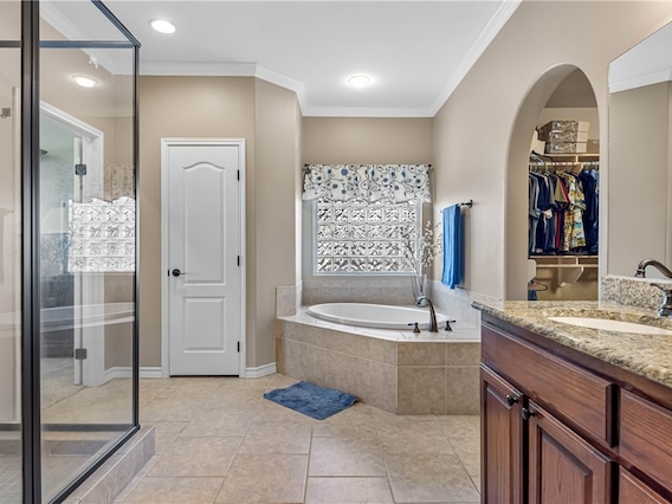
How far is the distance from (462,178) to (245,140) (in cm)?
195

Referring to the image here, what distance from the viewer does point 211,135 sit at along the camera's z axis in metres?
3.34

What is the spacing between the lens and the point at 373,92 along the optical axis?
12.7ft

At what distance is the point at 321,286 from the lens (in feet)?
14.1

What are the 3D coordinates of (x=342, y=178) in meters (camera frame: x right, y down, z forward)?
(0.07, -0.83, 4.26)

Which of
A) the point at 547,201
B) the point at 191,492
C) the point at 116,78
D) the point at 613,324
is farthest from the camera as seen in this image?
the point at 547,201

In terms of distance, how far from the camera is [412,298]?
4.29 metres

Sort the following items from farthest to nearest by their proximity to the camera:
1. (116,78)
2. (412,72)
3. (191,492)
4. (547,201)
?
1. (412,72)
2. (547,201)
3. (116,78)
4. (191,492)

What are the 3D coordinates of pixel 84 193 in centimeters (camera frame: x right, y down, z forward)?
(-149, -35, 223)

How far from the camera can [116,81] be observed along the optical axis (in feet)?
7.51

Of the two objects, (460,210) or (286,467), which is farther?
(460,210)

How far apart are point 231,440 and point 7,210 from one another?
1686 millimetres

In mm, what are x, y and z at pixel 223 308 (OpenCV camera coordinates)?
(-1006, 499, 3355)

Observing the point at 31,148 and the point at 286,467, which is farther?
the point at 286,467

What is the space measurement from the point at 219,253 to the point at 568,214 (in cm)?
286

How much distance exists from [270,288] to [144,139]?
5.63 ft

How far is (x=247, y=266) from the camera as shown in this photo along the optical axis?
3366mm

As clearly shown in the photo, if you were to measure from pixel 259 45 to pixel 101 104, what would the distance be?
4.16 feet

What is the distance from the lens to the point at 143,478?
193 cm

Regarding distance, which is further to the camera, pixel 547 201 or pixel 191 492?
pixel 547 201

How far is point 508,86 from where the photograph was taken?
247 centimetres

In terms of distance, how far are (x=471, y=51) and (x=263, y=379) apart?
320 cm

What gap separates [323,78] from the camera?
3546 mm
